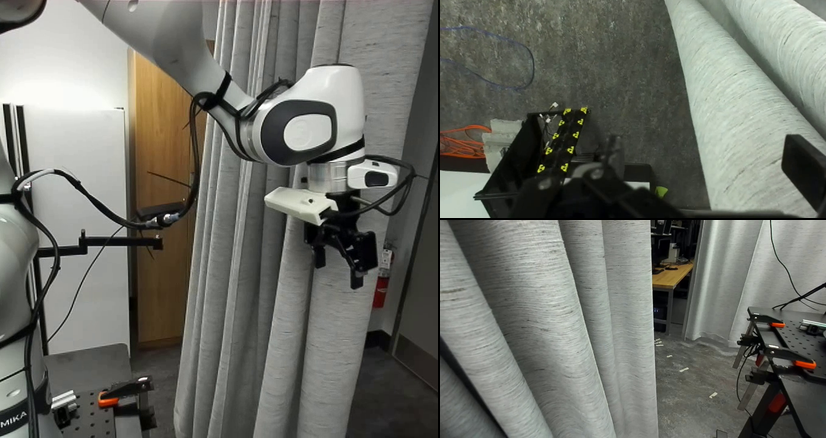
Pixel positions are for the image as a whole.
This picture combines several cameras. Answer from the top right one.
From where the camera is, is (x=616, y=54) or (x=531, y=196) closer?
(x=531, y=196)

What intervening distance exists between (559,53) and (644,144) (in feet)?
2.405

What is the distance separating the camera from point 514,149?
4.909ft

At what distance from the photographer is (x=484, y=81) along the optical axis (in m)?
1.675

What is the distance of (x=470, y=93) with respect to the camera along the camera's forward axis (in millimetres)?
1719

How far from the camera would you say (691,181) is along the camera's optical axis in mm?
1951

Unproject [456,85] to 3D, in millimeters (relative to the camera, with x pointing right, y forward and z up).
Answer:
(-986, 1698, 131)

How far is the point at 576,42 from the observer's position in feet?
5.019

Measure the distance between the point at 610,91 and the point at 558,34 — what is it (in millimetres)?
407

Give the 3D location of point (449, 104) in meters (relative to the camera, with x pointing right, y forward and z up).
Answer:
(-1.066, 1.762, 0.026)

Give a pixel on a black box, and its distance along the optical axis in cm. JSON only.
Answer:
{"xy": [523, 154], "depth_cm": 154.6}

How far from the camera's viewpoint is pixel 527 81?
1.655 meters

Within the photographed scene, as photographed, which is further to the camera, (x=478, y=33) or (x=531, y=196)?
(x=478, y=33)

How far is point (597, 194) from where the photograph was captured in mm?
106

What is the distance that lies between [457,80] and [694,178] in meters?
1.530

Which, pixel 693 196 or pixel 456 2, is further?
pixel 693 196

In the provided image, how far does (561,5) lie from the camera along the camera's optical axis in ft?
4.724

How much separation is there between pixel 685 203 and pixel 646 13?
4.288 feet
